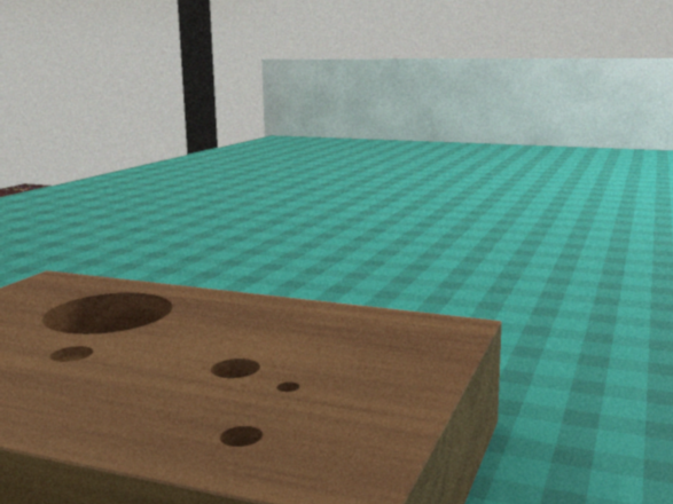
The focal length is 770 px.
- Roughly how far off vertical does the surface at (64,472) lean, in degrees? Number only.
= 0
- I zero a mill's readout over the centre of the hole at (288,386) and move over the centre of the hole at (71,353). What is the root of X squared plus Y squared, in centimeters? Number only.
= 7.6
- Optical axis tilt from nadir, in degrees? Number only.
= 75
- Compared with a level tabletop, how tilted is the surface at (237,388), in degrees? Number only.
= 0
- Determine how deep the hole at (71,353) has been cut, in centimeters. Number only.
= 0.3
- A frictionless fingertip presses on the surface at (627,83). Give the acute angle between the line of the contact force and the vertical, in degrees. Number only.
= 90
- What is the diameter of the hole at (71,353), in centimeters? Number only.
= 1.3
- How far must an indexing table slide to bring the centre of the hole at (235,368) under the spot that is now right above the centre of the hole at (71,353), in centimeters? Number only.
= 5.5
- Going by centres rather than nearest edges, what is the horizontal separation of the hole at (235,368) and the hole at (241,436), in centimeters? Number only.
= 4.3
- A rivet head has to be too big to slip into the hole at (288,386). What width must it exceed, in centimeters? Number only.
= 0.7
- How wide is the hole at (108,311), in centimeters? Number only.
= 4.6
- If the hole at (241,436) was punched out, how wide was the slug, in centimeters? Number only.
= 1.1
